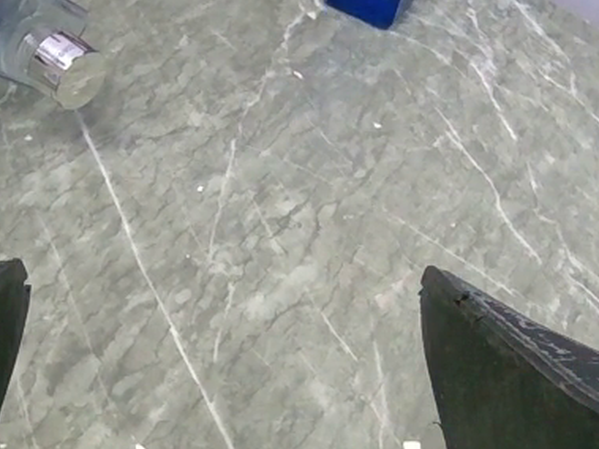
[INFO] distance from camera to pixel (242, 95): 45.4 cm.
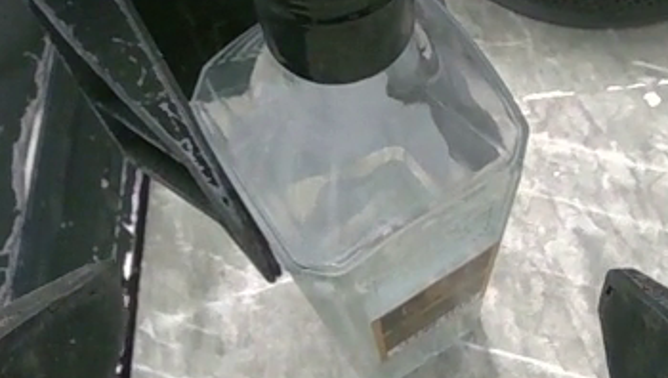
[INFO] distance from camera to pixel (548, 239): 37.2 cm.
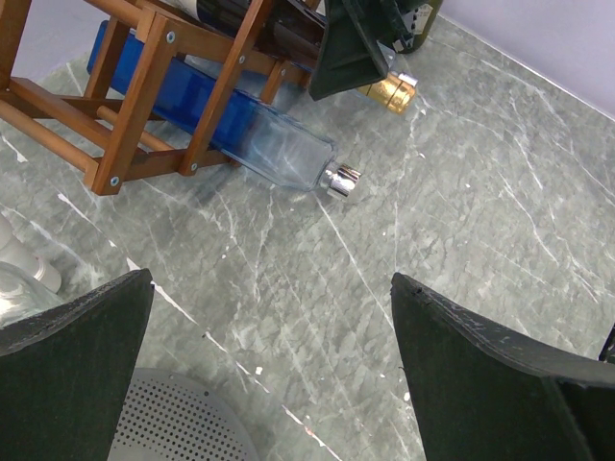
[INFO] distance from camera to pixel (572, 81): 65.7 cm.
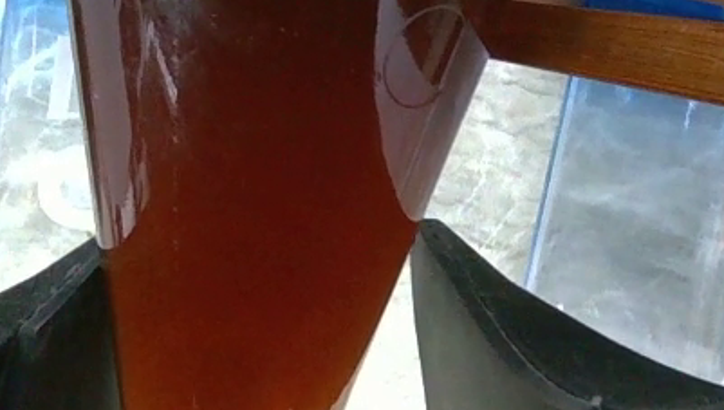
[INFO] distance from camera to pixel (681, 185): 22.5 cm.
